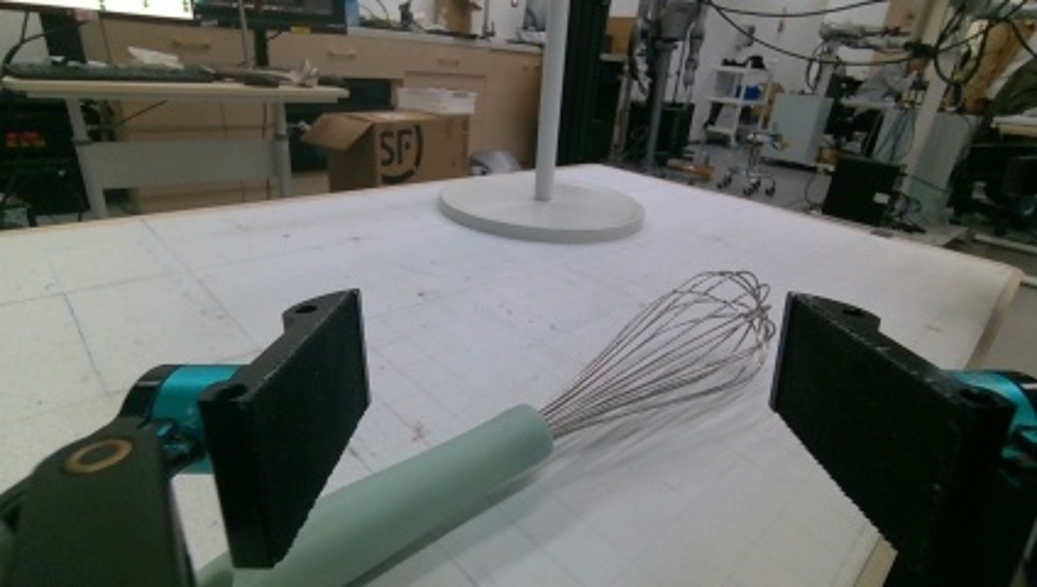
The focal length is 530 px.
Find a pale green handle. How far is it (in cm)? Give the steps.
Position in the image: (387, 509)
Opposite edges: (360, 482), (400, 552)
Size in pixels = √((400 − 360)² + (552 − 482)²) = 81 px
Real size ≈ 2.5 cm
Distance = focal length × real size / size in pixels = 530 × 2.5 / 81 = 16.4 cm
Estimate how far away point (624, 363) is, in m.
0.289
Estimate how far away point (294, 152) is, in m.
2.360
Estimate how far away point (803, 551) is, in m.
0.183
